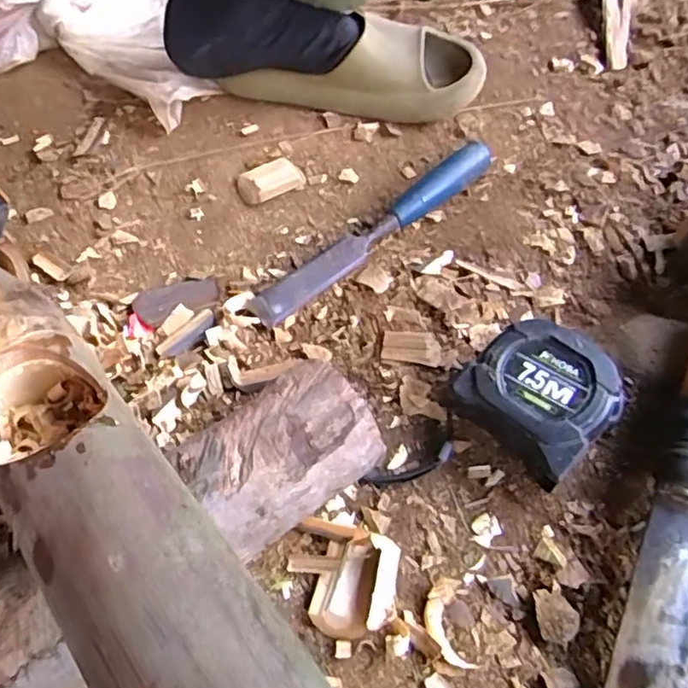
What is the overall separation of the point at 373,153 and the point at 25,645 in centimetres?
43.2

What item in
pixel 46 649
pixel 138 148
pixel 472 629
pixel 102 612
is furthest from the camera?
pixel 138 148

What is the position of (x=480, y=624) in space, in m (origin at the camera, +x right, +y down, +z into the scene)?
(0.073, 0.151, 0.335)

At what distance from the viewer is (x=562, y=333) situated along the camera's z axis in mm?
380

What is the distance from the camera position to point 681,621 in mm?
318

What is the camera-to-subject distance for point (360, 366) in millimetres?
423

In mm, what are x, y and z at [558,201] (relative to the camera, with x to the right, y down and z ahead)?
(170, -112, 513)

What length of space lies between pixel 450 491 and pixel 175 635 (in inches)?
8.20

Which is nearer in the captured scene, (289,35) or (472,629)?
(472,629)

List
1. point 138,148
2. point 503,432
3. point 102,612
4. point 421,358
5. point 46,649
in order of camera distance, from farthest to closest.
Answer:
1. point 138,148
2. point 421,358
3. point 503,432
4. point 46,649
5. point 102,612

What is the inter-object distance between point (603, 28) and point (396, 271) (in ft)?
1.267

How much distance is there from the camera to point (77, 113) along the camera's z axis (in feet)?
1.833

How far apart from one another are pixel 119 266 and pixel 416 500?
0.898 feet

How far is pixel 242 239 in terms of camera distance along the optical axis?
1.583 feet

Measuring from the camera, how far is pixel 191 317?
0.434m

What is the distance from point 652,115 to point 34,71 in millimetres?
562

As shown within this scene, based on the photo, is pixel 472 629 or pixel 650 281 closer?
pixel 472 629

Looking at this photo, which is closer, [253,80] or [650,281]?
[650,281]

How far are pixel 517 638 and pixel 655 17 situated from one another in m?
0.632

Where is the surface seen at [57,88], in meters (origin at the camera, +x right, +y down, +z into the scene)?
(-0.260, -0.232, 0.577)

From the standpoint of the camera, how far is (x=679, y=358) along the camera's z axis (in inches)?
15.88

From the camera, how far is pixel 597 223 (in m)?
0.501

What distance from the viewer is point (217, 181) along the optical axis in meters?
0.513
